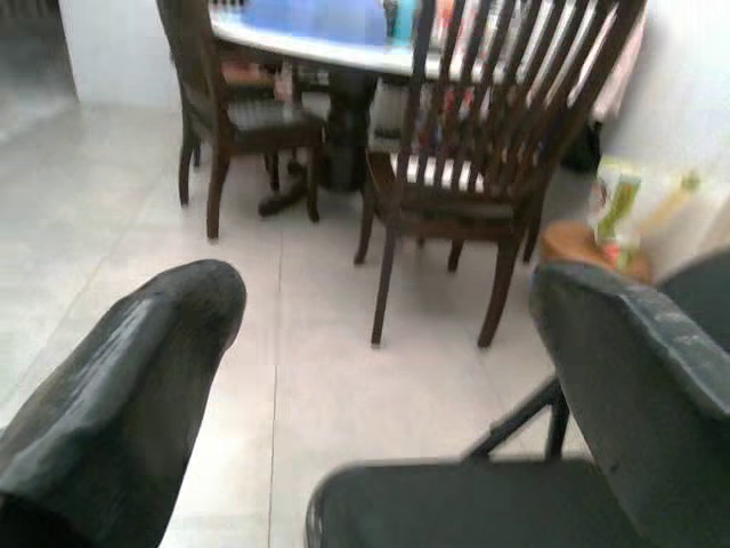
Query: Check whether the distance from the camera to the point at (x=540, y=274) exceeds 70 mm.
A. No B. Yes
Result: B. Yes
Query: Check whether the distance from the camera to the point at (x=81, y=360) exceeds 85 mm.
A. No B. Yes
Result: A. No
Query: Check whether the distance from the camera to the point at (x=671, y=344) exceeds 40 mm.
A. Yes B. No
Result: A. Yes
